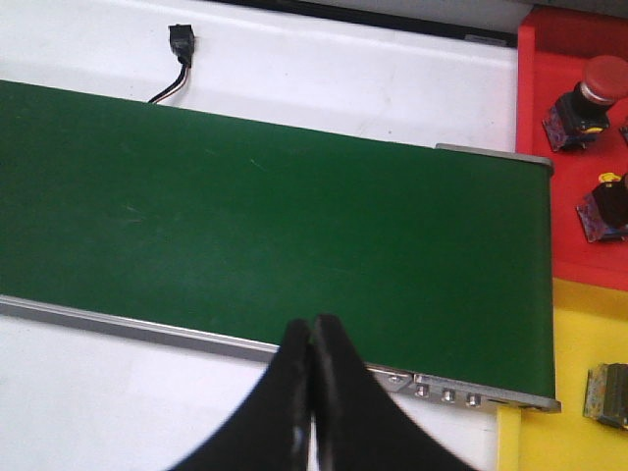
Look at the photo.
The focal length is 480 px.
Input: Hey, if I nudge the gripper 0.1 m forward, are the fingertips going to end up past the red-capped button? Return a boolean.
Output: False
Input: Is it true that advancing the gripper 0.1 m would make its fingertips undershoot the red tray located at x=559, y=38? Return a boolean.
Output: True
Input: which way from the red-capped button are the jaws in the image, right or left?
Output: Left.
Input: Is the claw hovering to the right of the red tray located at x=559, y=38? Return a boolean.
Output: False
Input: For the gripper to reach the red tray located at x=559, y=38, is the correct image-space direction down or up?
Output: Up.
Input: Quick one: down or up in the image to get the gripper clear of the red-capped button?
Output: Down.
